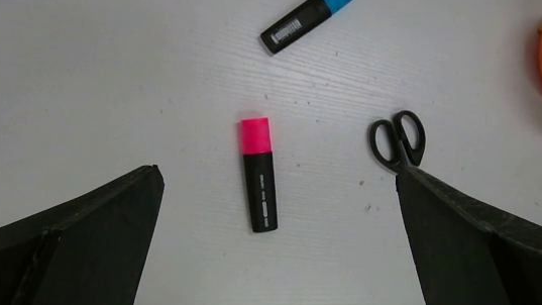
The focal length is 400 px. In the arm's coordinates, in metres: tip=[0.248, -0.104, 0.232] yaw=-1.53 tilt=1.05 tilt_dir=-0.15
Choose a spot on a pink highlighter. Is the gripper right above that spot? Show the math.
Pink highlighter: pixel (254, 129)
Going straight down, the gripper lands at: (213, 178)
Error right in the picture ≈ 0.034 m
Error up in the picture ≈ 0.044 m
Picture right, in the arm's axes = (cos(yaw), sin(yaw)) = (cos(-1.53), sin(-1.53)) = (0.041, -0.999)
Picture up, in the arm's axes = (-sin(yaw), cos(yaw)) = (0.999, 0.041)
Move = error right * picture right + error up * picture up = 0.034 * (0.041, -0.999) + 0.044 * (0.999, 0.041) = (0.045, -0.032) m
Goal = tip + move = (0.248, -0.104) + (0.045, -0.032) = (0.293, -0.136) m
Length of the move = sqrt(0.045^2 + (-0.032)^2) = 0.055 m
Lined up (within 0.02 m)? 0.055 >= 0.02, so no
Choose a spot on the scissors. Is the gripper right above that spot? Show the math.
Scissors: pixel (405, 155)
Going straight down, the gripper lands at: (213, 178)
Error right in the picture ≈ 0.198 m
Error up in the picture ≈ 0.024 m
Picture right, in the arm's axes = (cos(yaw), sin(yaw)) = (cos(-1.53), sin(-1.53)) = (0.041, -0.999)
Picture up, in the arm's axes = (-sin(yaw), cos(yaw)) = (0.999, 0.041)
Move = error right * picture right + error up * picture up = 0.198 * (0.041, -0.999) + 0.024 * (0.999, 0.041) = (0.032, -0.197) m
Goal = tip + move = (0.248, -0.104) + (0.032, -0.197) = (0.280, -0.301) m
Length of the move = sqrt(0.032^2 + (-0.197)^2) = 0.200 m
Lined up (within 0.02 m)? 0.200 >= 0.02, so no
